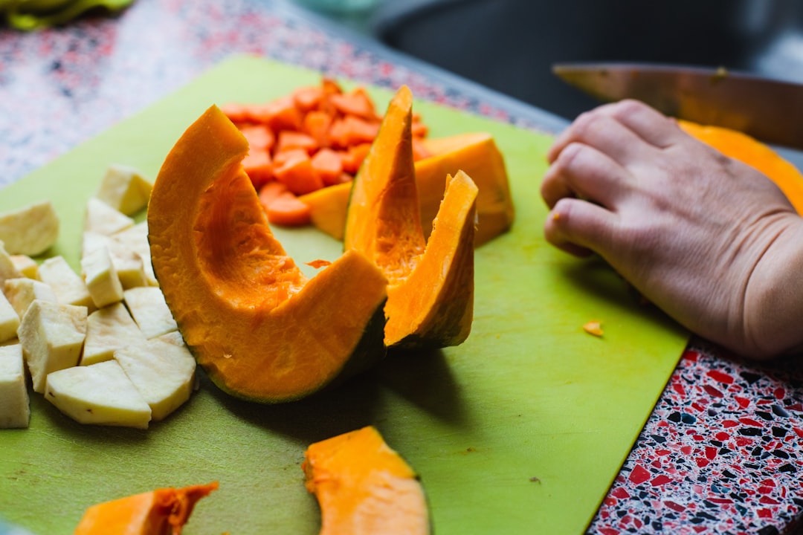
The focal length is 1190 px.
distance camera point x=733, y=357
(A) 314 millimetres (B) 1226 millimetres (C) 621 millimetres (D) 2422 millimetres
(C)
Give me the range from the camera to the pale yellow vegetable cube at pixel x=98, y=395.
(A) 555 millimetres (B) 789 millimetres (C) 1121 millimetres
(A)
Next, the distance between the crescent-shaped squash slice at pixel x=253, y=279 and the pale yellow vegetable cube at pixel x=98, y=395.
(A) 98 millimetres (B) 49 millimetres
(A)
